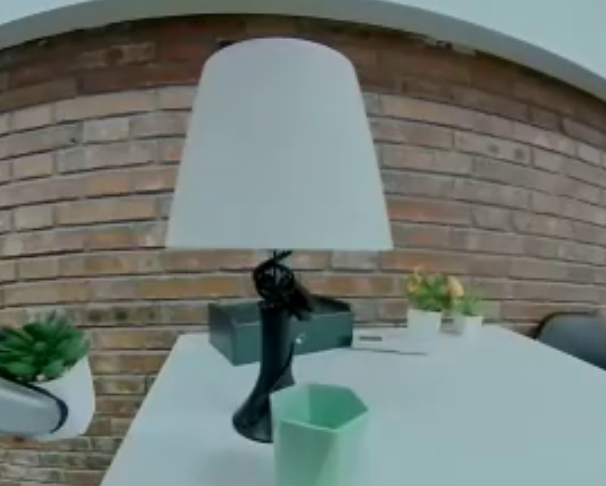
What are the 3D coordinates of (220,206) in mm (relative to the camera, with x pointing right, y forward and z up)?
(-59, 249, 27)

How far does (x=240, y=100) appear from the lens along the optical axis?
0.263 metres

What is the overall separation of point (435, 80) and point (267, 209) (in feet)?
2.505

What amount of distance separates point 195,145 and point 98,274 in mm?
579

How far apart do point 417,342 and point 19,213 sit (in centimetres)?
92.7

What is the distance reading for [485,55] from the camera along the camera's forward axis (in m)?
0.834

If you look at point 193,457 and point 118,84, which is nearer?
point 193,457

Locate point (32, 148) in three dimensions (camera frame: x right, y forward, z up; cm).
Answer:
(-60.3, 67.6, 25.6)

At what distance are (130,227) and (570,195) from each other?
1.153 metres

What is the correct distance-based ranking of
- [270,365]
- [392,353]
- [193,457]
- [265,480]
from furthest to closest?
[392,353], [270,365], [193,457], [265,480]

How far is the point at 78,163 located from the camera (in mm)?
695

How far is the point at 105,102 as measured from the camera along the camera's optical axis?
70.3 cm

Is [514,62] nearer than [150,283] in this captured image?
No

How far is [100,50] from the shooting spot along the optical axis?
70.0 cm

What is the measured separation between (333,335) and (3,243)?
0.791 metres

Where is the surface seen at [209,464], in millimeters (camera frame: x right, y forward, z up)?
(-86, 263, -201)

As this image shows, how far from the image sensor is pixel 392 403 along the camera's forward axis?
0.402m

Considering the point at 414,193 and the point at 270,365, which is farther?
the point at 414,193

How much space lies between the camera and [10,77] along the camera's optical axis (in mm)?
664

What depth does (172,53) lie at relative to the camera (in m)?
0.726

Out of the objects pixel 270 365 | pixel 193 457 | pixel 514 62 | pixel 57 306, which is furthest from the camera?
pixel 514 62

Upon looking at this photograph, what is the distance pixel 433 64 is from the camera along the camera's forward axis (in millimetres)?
814

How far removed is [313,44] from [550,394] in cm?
54.0
